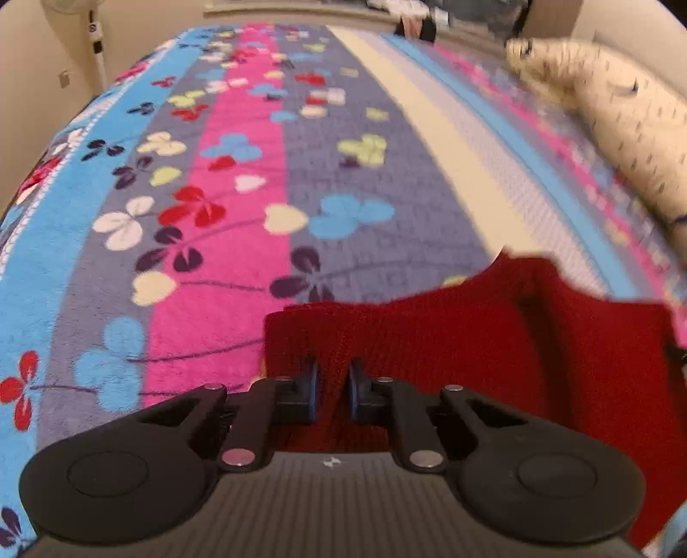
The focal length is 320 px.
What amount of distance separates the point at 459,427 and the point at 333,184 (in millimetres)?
302

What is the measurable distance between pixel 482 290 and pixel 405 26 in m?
1.79

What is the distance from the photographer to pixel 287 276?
0.844 feet

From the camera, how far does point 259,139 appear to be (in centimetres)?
37.2

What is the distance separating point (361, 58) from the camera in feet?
2.25

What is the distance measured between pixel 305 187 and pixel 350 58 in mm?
596

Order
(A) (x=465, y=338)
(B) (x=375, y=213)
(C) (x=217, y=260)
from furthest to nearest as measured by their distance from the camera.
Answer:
1. (B) (x=375, y=213)
2. (C) (x=217, y=260)
3. (A) (x=465, y=338)

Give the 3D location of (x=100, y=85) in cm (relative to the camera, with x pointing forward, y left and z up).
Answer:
(111.5, 127.1, 109.8)

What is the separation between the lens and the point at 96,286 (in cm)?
21.9

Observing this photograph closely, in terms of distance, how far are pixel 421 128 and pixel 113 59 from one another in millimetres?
1746

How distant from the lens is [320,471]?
56 millimetres

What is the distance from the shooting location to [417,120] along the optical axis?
18.79 inches

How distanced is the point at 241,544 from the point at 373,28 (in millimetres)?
1954

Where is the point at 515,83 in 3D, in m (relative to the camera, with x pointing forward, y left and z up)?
(0.967, -0.747, 0.844)

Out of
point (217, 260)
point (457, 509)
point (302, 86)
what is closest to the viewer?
point (457, 509)

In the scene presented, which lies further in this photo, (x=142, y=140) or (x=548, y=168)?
(x=548, y=168)

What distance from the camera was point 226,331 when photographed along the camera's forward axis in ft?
0.72

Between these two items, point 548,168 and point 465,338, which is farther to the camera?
point 548,168

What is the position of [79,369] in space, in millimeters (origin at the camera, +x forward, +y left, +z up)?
(177, 190, -61)

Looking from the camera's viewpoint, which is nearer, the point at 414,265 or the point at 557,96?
the point at 414,265

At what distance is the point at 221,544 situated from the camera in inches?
1.39

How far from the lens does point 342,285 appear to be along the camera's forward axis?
26.0 centimetres

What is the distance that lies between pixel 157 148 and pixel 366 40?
915 millimetres
